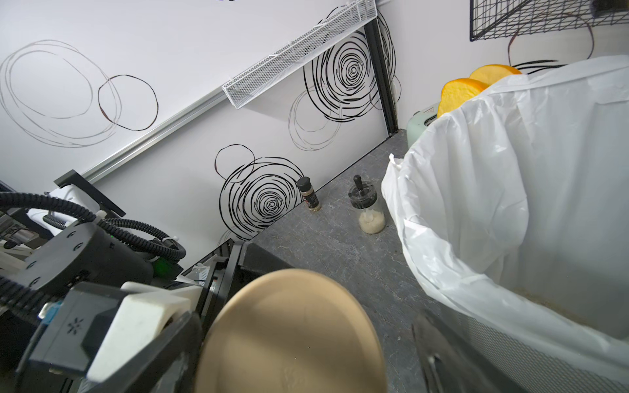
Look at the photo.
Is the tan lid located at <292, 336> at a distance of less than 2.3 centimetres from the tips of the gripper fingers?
Yep
